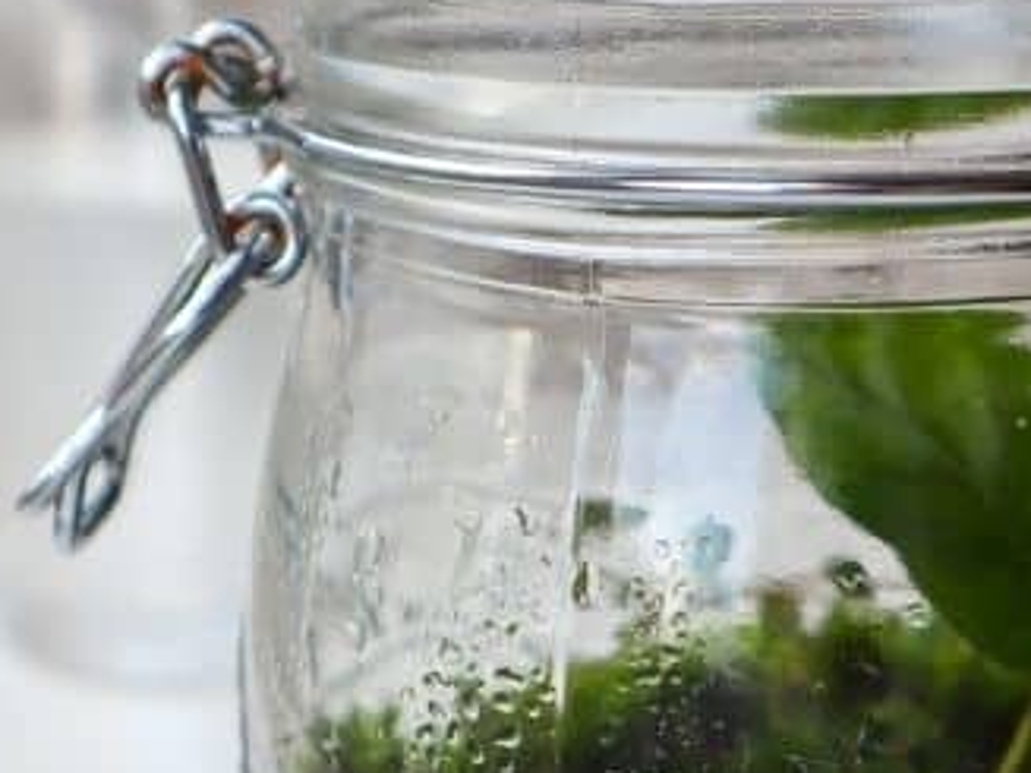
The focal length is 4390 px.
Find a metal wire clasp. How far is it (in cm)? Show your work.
Position in the image: (206, 272)
Endpoints: (74, 550), (263, 39)
Size in the image = √((263 - 74)² + (550 - 39)²) = 545 px
Physical size ≈ 5.5 cm
Distance from the camera = focal length · physical size / size in the image = 4390 · 5.5 / 545 = 44.3 cm
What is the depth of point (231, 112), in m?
0.442
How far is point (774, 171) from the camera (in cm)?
39.1
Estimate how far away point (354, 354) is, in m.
0.437
